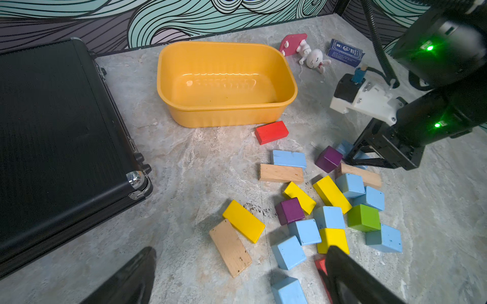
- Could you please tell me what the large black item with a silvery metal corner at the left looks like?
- It looks like a hard black case or suitcase.
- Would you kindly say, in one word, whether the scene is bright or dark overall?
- Bright
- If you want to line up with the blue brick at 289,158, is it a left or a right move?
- Right.
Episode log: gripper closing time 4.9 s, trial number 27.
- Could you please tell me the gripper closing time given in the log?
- The gripper closing time given is 4.9 s.
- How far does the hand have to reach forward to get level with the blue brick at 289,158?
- 0.207 m.
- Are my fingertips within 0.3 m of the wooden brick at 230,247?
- Yes.
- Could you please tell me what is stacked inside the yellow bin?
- Nothing; the bin looks empty.
